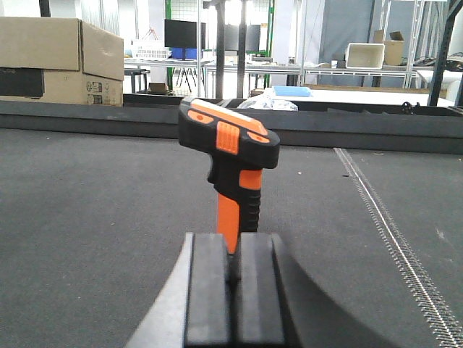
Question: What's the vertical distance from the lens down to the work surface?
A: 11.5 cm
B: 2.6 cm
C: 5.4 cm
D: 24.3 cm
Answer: D

